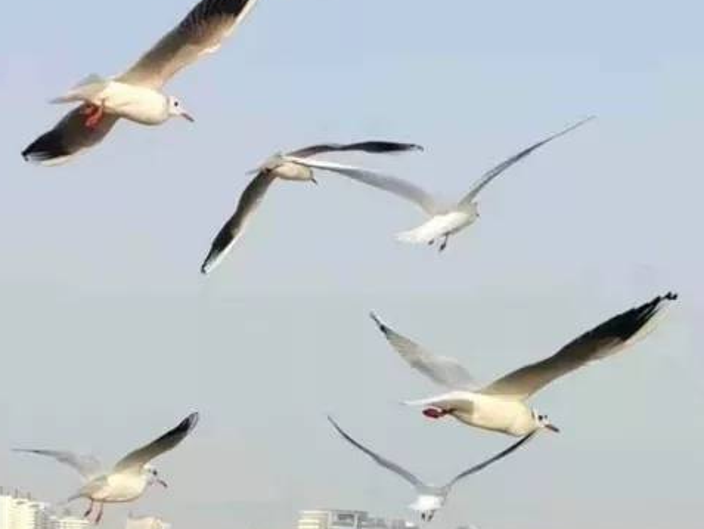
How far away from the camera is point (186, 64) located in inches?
525

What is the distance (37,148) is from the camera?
13.3 meters

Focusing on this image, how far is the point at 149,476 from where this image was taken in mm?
16917

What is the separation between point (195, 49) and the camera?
13248 mm

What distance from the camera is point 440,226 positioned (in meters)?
13.4

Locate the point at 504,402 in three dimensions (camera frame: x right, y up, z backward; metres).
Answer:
(0.94, -0.86, -12.68)

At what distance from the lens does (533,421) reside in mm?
12840

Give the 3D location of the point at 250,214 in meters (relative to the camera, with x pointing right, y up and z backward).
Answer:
(-0.70, 0.34, -14.19)

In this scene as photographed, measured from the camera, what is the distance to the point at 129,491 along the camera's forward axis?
16764 mm

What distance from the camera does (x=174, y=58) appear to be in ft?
43.6

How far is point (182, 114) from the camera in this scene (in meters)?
13.3
